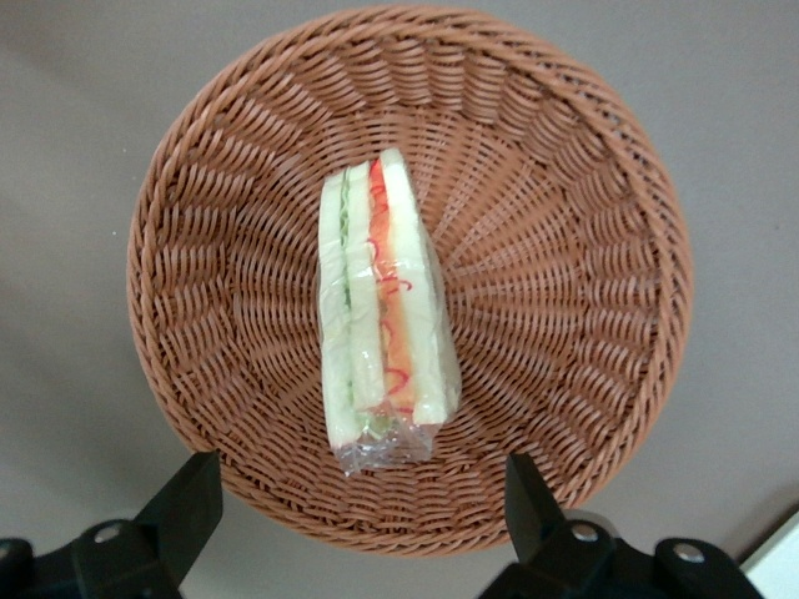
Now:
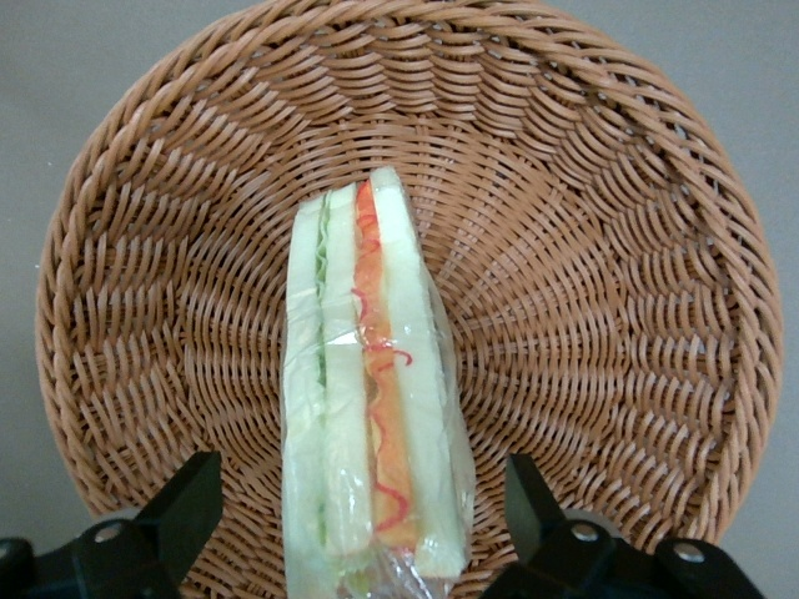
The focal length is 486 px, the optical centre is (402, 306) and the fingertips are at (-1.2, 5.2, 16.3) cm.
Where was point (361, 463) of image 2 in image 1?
[376, 352]
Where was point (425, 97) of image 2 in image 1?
[422, 93]
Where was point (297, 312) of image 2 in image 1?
[327, 257]
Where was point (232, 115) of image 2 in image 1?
[274, 110]
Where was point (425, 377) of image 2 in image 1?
[421, 297]
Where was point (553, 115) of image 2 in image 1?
[519, 106]
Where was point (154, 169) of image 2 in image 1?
[214, 152]
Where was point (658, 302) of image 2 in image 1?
[606, 252]
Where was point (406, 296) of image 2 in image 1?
[407, 242]
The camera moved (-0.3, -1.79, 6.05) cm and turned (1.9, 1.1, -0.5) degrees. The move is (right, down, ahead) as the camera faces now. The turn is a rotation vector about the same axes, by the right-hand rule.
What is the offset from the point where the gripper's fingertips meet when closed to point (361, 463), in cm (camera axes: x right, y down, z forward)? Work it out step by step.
Match in image 1: (376, 352)
Lens distortion: small
Corrected for the turn = (376, 352) rotated by (-1.9, -1.1, 0.5) degrees = (366, 368)
Disparity in y = 368 − 463 = -95 px
Pixels from centre = 368 − 306 = 62 px
Depth = (focal length × move down − pixels from centre × move ahead) ÷ disparity = (486 × (-1.79) − 62 × 6.05) ÷ (-95) = (-869.94 − 375.1) ÷ (-95) = -1245.04 ÷ (-95) = 13.1 cm
Right of the camera = (x − centre x) × depth ÷ focal length = (361 − 402) × 13.1 ÷ 486 = -1.1 cm
Down from the camera = (y − centre y) × depth ÷ focal length = (463 − 306) × 13.1 ÷ 486 = 4.2 cm
Offset = (right, down, depth) − fingertips = (-1.1, 4.2, 13.1) − (-1.2, 5.2, 16.3) = (0.1, -1.0, -3.2) cm
Between the fingers? maybe
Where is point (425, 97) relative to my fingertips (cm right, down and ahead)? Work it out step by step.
Match in image 1: (422, 93)
Lens distortion: small
Corrected for the turn = (422, 93) rotated by (-1.9, -1.1, 0.5) degrees = (414, 112)
Disparity in y = 112 − 97 = 15 px
Pixels from centre = 112 − 306 = -194 px
Depth = (focal length × move down − pixels from centre × move ahead) ÷ disparity = (486 × (-1.79) − (-194) × 6.05) ÷ 15 = (-869.94 − (-1173.7)) ÷ 15 = 303.76 ÷ 15 = 20.3 cm
Right of the camera = (x − centre x) × depth ÷ focal length = (425 − 402) × 20.3 ÷ 486 = 1.0 cm
Down from the camera = (y − centre y) × depth ÷ focal length = (97 − 306) × 20.3 ÷ 486 = -8.7 cm
Offset = (right, down, depth) − fingertips = (1.0, -8.7, 20.3) − (-1.2, 5.2, 16.3) = (2.2, -13.9, 4.0) cm
Between the fingers? no
